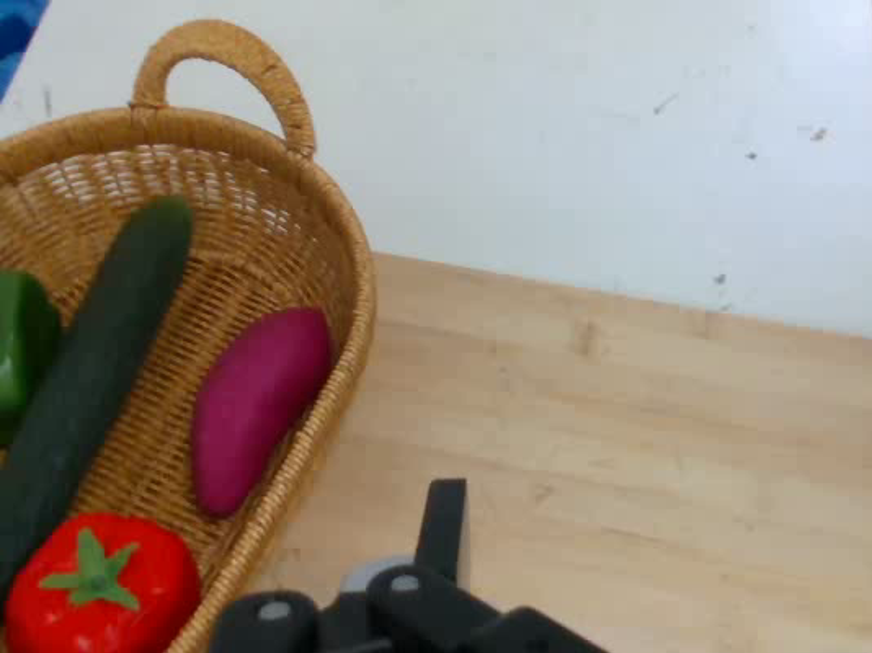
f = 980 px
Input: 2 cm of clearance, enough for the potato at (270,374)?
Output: no
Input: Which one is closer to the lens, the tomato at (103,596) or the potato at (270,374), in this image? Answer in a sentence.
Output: Of the tomato at (103,596) and the potato at (270,374), the camera is closer to the tomato.
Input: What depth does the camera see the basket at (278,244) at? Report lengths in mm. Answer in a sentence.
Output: The camera is separated from the basket at (278,244) by 564 mm.
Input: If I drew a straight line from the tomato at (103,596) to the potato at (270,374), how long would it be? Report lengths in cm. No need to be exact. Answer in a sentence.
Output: The potato at (270,374) lies at a distance from the tomato at (103,596) of about 13 cm.
